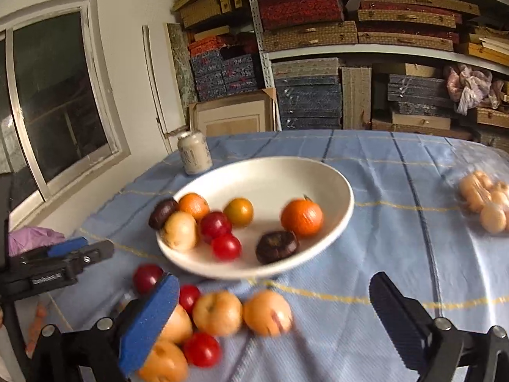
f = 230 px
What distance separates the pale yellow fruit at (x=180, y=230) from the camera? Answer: The z-distance from the camera to the pale yellow fruit at (x=180, y=230) is 24.6 cm.
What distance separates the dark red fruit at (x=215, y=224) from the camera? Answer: The z-distance from the camera to the dark red fruit at (x=215, y=224) is 25.4 cm.
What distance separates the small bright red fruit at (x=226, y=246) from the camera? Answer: The z-distance from the camera to the small bright red fruit at (x=226, y=246) is 23.4 cm.
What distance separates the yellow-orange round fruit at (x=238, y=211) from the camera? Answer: The z-distance from the camera to the yellow-orange round fruit at (x=238, y=211) is 27.5 cm.
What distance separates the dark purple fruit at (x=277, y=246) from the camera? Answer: The z-distance from the camera to the dark purple fruit at (x=277, y=246) is 22.3 cm.
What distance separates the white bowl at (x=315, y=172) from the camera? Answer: The z-distance from the camera to the white bowl at (x=315, y=172) is 35.1 cm.
